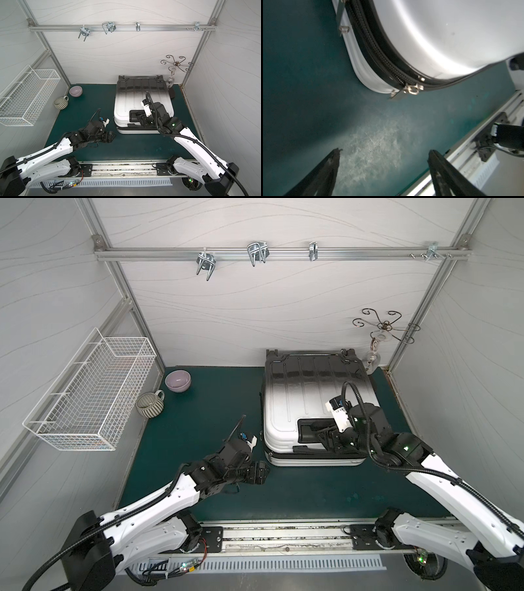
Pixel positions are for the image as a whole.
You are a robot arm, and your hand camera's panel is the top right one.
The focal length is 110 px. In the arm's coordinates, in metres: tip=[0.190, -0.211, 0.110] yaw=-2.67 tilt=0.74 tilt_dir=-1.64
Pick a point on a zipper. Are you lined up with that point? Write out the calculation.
Zipper: pixel (382, 56)
Where the gripper would land if it went straight down: (360, 137)
Offset right in the image ≈ -0.011 m (measured in the arm's xy plane; from this camera angle, the point appears right of the landing spot)
Offset up in the image ≈ 0.078 m
Image right, in the arm's axes = (cos(yaw), sin(yaw)) = (cos(-2.67), sin(-2.67)) = (-0.891, -0.454)
Image up, in the arm's axes = (-sin(yaw), cos(yaw)) = (0.454, -0.891)
Move = offset right × image right + offset up × image up = -0.011 × (-0.891, -0.454) + 0.078 × (0.454, -0.891) = (0.045, -0.065) m
Goal = tip + move = (0.190, -0.211) + (0.045, -0.065) = (0.235, -0.276) m
Distance to move = √(0.045² + (-0.065)²) = 0.079 m
Lined up (within 0.02 m)? 0.079 ≥ 0.02, so no
